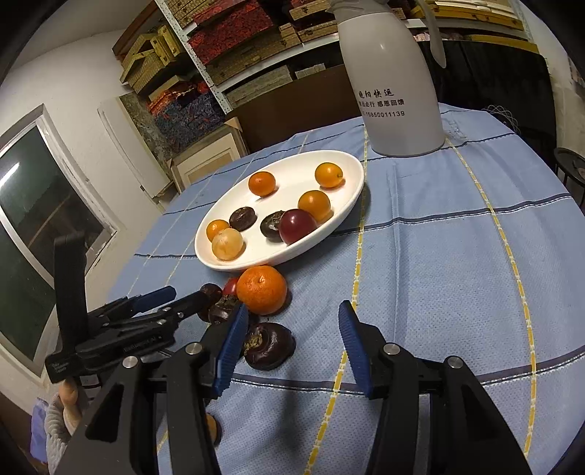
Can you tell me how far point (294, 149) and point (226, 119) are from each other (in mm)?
880

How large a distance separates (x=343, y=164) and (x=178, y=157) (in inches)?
55.34

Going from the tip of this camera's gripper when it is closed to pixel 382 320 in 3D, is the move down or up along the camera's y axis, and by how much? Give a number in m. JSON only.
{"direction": "down", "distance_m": 0.019}

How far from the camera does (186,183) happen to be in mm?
1391

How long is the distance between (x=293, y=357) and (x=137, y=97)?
1.882 m

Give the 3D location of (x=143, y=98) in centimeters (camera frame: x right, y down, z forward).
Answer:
(-111.9, -111.7, 110.6)

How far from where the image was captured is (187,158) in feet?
4.210

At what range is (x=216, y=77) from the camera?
919 mm

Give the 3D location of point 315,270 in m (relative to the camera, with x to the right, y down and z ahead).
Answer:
(0.021, 0.022, 0.227)

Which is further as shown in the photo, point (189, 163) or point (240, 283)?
point (189, 163)

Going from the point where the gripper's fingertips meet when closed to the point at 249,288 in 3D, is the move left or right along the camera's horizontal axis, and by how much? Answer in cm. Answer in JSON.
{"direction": "left", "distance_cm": 4.1}

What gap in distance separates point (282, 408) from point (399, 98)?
0.378 meters

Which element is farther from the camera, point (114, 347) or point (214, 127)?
point (214, 127)

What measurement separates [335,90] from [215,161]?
80.2 centimetres

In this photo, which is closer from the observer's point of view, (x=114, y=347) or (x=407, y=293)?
(x=114, y=347)

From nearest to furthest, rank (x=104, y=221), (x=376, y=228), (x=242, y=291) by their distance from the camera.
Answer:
(x=242, y=291) < (x=376, y=228) < (x=104, y=221)

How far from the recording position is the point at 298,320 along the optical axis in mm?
195

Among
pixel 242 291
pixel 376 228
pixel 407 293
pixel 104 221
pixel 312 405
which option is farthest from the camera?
pixel 104 221

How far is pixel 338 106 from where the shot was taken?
92.2cm

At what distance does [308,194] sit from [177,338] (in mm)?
238

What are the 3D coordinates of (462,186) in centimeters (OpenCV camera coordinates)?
(20.4, -7.6, 20.9)

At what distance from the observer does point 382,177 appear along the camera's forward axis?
0.948 ft

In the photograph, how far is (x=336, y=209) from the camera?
0.869 ft

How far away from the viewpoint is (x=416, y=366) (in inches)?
2.54

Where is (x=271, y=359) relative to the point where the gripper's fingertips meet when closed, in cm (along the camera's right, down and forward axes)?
(-1.9, 5.1, 3.2)

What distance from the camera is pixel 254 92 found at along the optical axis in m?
1.005

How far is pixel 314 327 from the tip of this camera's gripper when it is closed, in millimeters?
63
